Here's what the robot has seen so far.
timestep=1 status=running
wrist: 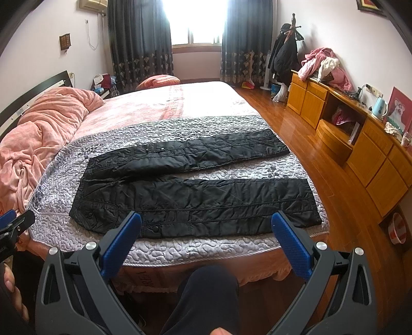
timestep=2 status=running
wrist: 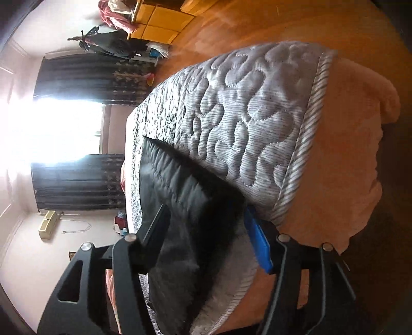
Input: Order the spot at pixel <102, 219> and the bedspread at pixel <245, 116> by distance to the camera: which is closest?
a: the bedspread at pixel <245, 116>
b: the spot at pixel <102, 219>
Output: a: the bedspread at pixel <245, 116>
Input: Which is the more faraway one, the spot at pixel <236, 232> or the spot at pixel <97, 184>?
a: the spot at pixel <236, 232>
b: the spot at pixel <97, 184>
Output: b: the spot at pixel <97, 184>
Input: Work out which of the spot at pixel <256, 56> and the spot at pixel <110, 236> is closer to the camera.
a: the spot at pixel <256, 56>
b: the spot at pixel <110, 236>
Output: a: the spot at pixel <256, 56>
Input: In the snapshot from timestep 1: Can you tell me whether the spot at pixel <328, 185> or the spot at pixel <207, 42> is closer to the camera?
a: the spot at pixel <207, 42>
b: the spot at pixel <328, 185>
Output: b: the spot at pixel <328, 185>
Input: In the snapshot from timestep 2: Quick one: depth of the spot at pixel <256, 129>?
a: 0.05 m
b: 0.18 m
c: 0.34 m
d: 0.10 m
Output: d: 0.10 m
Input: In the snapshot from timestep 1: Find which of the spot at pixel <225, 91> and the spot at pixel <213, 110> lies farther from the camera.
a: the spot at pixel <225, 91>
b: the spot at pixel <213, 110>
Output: a: the spot at pixel <225, 91>
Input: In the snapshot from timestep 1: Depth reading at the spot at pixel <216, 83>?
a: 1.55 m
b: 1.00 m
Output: a: 1.55 m
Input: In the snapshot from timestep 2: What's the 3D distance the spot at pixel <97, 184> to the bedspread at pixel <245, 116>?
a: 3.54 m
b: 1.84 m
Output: a: 3.54 m
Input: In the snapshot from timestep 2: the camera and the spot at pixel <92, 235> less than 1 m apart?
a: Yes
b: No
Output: b: No
